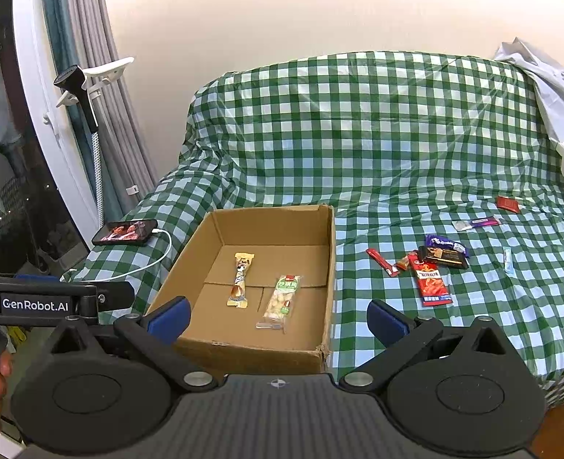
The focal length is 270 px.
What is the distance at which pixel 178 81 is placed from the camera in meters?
0.900

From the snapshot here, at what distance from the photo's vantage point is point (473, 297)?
420mm

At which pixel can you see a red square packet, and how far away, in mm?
(508, 204), 605 mm

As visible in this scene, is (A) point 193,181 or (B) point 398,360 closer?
(B) point 398,360

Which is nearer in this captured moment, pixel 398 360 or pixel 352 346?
pixel 398 360

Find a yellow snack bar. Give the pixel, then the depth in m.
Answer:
[240,280], 0.512 m

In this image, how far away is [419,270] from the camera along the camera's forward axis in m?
0.501

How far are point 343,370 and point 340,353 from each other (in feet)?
0.114

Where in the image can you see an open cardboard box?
[329, 254]

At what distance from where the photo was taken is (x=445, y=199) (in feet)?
2.244

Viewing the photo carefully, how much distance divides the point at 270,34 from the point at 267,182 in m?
0.518

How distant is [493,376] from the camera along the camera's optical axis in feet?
0.146

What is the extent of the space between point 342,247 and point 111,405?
2.019 ft

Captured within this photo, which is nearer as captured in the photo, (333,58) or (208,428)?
(208,428)

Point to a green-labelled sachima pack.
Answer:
(281, 300)

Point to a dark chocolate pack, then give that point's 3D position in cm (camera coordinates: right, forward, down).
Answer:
[444, 254], at (35.0, 51.2, 5.2)

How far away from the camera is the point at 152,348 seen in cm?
6.7

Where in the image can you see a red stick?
(382,262)

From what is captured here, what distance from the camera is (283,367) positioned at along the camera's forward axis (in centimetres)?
31.7

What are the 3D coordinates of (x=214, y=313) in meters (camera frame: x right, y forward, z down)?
(-0.127, 0.487, 0.157)

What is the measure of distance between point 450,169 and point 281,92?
1.822 ft

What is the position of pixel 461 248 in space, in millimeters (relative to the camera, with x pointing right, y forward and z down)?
(405, 521, 41)

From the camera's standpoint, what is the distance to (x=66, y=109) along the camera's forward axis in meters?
0.731
